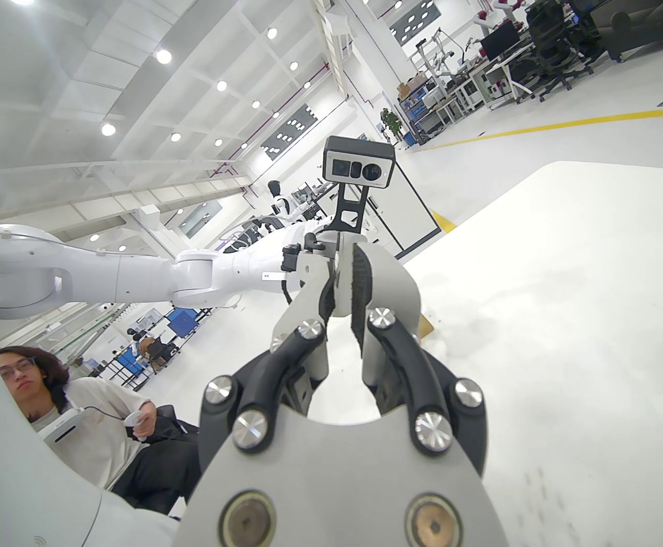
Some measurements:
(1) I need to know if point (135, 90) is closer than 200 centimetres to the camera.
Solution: No
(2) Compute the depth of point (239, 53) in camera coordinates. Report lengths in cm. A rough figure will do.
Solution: 418 centimetres
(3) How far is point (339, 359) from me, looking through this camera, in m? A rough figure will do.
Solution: 0.46 metres
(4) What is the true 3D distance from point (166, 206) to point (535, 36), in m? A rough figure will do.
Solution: 7.26 metres
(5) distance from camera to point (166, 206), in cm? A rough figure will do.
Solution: 555 centimetres
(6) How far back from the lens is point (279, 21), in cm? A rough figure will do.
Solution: 420 centimetres
